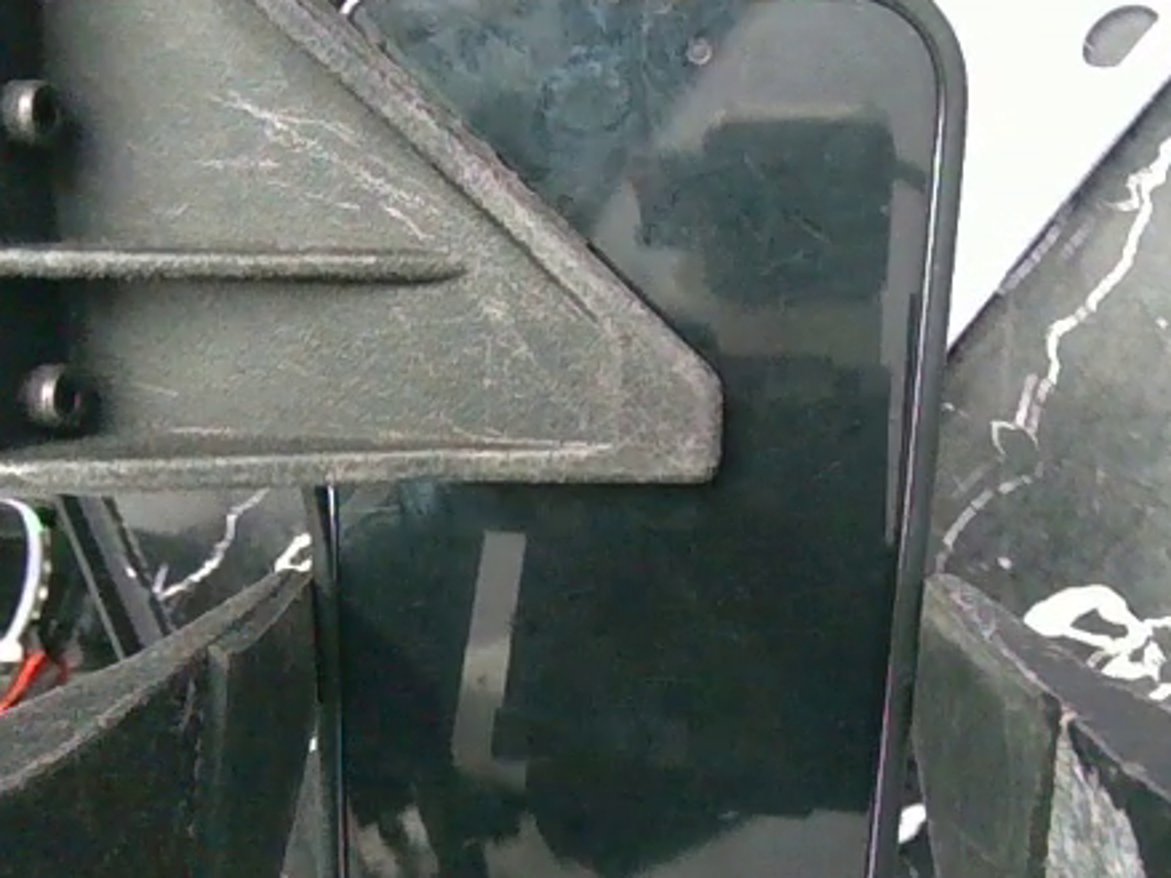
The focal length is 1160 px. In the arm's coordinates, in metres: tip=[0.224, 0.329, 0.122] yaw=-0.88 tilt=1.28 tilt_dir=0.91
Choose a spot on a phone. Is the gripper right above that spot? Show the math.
Phone: pixel (614, 652)
Going straight down, the gripper lands at: (615, 599)
Offset right in the picture ≈ 0.002 m
Offset up in the picture ≈ -0.007 m
Picture right, in the arm's axes = (cos(yaw), sin(yaw)) = (cos(-0.88), sin(-0.88)) = (0.637, -0.771)
Picture up, in the arm's axes = (-sin(yaw), cos(yaw)) = (0.771, 0.637)
Move = offset right × picture right + offset up × picture up = 0.002 × (0.637, -0.771) + (-0.007) × (0.771, 0.637) = (-0.004, -0.006) m
Target = tip + move = (0.224, 0.329) + (-0.004, -0.006) = (0.220, 0.323) m
Length of the move = √((-0.004)² + (-0.006)²) = 0.007 m
Lined up (within 0.02 m)? 0.007 < 0.02, so yes
